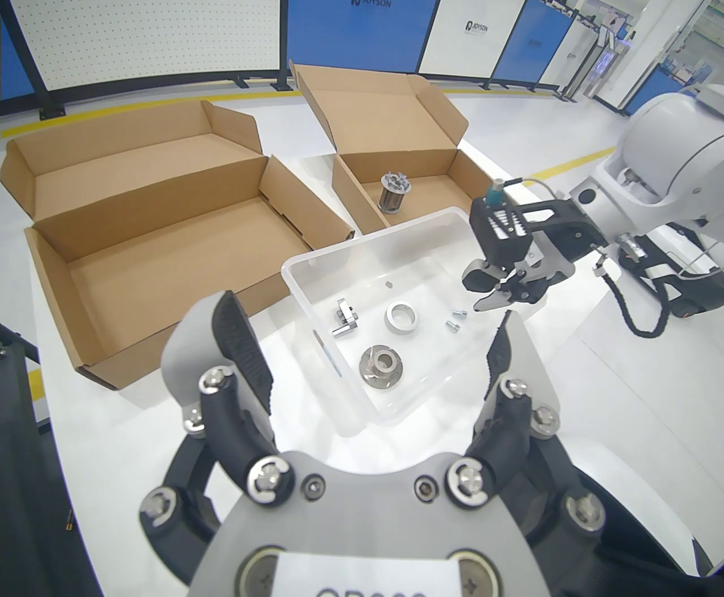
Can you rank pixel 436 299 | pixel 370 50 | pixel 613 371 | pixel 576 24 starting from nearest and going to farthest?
pixel 436 299 < pixel 613 371 < pixel 370 50 < pixel 576 24

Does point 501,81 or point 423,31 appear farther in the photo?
point 501,81

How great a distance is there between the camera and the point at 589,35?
11.156ft

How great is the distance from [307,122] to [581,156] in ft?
9.967

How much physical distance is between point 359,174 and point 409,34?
2.624 metres

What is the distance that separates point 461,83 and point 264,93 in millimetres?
2705

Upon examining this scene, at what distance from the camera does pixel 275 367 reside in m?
0.329

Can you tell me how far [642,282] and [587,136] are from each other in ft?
9.058

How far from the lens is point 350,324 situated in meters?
0.365

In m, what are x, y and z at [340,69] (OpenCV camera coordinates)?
(-0.044, -0.508, 0.575)

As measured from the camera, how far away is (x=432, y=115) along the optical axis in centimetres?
63.6

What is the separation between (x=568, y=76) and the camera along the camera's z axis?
3905mm

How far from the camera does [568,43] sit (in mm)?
3342

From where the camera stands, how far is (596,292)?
0.547 metres

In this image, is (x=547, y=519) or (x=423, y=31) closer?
(x=547, y=519)

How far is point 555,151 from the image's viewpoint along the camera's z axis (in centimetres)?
274.1

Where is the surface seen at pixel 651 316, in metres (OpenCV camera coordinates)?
(1.744, 0.102, 1.500)
